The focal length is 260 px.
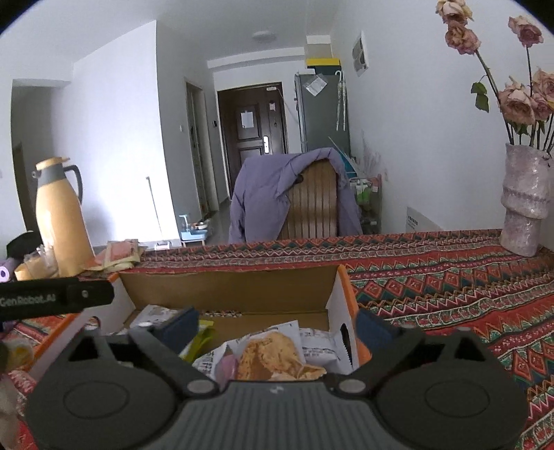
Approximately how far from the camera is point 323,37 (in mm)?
2596

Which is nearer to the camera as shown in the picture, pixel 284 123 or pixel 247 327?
pixel 247 327

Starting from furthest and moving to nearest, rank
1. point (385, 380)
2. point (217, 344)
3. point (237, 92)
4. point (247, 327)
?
point (237, 92), point (247, 327), point (217, 344), point (385, 380)

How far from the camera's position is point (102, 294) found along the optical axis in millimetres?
156

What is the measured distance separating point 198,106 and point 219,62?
38.87 inches

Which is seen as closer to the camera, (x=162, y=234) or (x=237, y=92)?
(x=162, y=234)

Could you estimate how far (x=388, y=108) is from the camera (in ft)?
4.531

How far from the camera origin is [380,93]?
4.770 ft

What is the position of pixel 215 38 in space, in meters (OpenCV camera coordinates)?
(-0.877, -2.956, 2.610)

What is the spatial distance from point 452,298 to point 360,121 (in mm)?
2279

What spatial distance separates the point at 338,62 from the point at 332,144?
1.065 meters

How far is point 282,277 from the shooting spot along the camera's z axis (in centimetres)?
31.6

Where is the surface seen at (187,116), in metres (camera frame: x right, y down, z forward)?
(-1.202, -1.772, 2.944)

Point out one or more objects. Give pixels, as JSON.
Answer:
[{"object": "pale vase", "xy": [522, 200]}]

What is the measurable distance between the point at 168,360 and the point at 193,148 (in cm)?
363.8

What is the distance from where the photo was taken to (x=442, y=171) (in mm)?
921

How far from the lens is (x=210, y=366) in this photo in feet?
0.543

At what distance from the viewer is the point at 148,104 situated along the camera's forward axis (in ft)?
7.070
